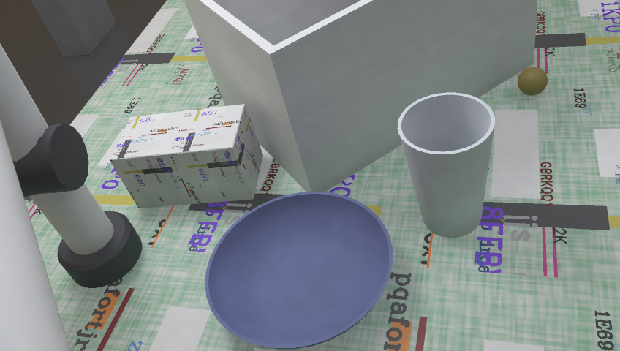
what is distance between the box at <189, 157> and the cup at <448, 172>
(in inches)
~9.9 inches.
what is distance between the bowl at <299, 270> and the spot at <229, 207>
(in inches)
~4.7 inches.
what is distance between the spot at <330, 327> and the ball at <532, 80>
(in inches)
~13.1 inches.
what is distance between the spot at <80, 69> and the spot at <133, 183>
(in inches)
~80.4 inches.
